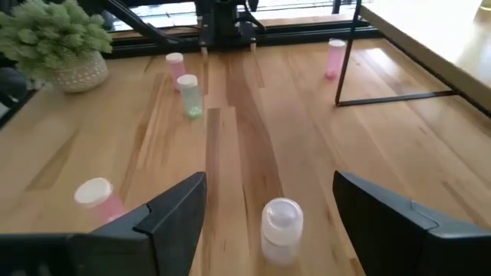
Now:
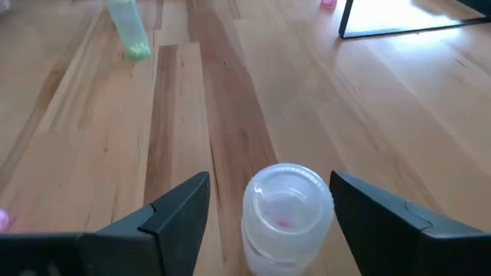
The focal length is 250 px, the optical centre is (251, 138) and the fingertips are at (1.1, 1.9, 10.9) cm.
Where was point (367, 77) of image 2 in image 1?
[352, 138]
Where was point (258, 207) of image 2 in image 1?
[268, 217]
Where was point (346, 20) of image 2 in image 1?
[340, 90]
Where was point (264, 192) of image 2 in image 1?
[272, 211]
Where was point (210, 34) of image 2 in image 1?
[242, 100]
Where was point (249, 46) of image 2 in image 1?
[270, 110]
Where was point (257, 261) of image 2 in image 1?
[269, 249]
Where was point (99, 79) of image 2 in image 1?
[169, 132]
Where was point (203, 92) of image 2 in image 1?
[238, 146]
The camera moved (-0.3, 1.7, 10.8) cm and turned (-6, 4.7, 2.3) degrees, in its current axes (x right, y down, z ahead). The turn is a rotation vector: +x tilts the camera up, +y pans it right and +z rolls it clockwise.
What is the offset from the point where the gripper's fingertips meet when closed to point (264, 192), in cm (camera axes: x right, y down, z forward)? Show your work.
Match in image 1: (272, 211)
Lens distortion: small, but there's too little parallax to triangulate reliably
Estimated depth ≈ 9.1 cm
Right of the camera = (x − centre x) × depth ÷ focal length = (264 − 251) × 9.1 ÷ 250 = 0.5 cm
Down from the camera = (y − centre y) × depth ÷ focal length = (192 − 138) × 9.1 ÷ 250 = 2.0 cm
From the fingertips = (right, down, depth) − fingertips = (0.5, 2.0, 9.1) − (1.1, 1.9, 10.9) = (-0.6, 0.1, -1.8) cm
Between the fingers? yes
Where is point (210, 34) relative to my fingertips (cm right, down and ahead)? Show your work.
Match in image 1: (242, 100)
Lens distortion: small
Corrected for the turn = (242, 100) rotated by (6, -4.7, -2.3) degrees = (219, 73)
Disparity in y = 73 − 34 = 39 px
Pixels from centre = 73 − 138 = -65 px
Depth = (focal length × move down − pixels from centre × move ahead) ÷ disparity = (250 × 1.7 − (-65) × 10.8) ÷ 39 = (425 − (-702)) ÷ 39 = 1127 ÷ 39 = 28.9 cm
Right of the camera = (x − centre x) × depth ÷ focal length = (210 − 251) × 28.9 ÷ 250 = -4.7 cm
Down from the camera = (y − centre y) × depth ÷ focal length = (34 − 138) × 28.9 ÷ 250 = -12.0 cm
From the fingertips = (right, down, depth) − fingertips = (-4.7, -12.0, 28.9) − (1.1, 1.9, 10.9) = (-5.8, -13.9, 18.0) cm
Between the fingers? no
